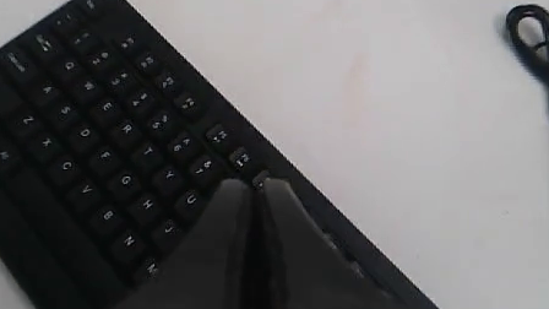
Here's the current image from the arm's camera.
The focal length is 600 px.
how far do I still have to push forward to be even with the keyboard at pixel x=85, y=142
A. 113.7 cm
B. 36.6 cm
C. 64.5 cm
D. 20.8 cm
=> D.
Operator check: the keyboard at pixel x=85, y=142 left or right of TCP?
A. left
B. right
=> A.
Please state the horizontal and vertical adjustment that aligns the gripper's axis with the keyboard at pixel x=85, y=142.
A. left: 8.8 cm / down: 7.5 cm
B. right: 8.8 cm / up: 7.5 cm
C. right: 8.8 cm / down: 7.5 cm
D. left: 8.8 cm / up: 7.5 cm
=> A.
